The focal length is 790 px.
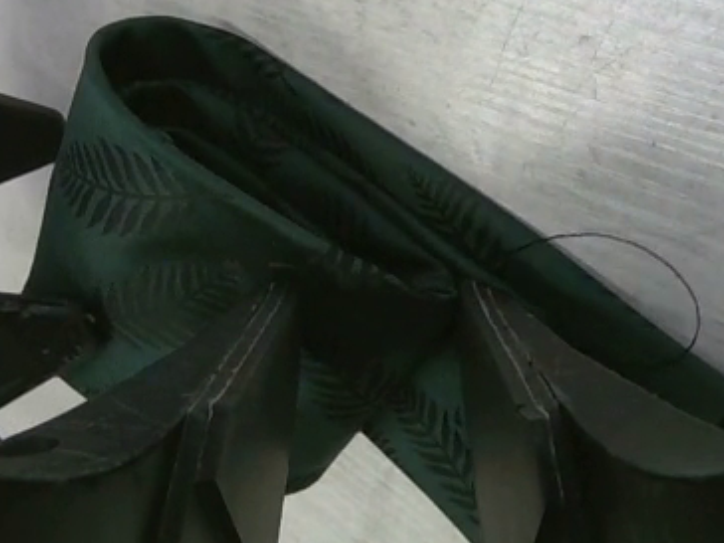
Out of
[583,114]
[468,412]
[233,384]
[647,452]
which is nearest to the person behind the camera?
[647,452]

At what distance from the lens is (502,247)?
5.82 inches

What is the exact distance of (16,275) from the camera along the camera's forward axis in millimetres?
300

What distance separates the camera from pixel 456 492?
17.2cm

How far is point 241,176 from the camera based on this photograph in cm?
16.7

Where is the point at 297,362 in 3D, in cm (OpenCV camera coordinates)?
(-1.2, 1.7, 14.8)

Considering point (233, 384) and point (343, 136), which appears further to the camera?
point (343, 136)

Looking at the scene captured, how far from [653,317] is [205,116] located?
0.331ft

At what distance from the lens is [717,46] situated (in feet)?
0.370

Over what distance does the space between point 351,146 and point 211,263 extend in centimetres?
3.9

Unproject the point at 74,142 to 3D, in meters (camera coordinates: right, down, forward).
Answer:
(-0.057, -0.026, 0.155)

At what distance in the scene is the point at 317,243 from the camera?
0.142 metres

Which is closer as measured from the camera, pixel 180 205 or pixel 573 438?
pixel 573 438

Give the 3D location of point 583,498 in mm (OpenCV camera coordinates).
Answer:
(19, 19, 68)

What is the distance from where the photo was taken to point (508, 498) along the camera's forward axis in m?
0.106

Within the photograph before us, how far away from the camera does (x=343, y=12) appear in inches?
6.14

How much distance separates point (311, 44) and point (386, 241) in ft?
0.151

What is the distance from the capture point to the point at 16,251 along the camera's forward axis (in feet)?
0.960

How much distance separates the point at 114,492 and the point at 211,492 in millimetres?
25

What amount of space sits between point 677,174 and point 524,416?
5.8 centimetres

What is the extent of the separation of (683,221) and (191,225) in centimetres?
8.6

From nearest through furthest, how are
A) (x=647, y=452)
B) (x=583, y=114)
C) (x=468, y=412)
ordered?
(x=647, y=452) → (x=583, y=114) → (x=468, y=412)

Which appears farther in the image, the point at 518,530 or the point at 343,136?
the point at 343,136
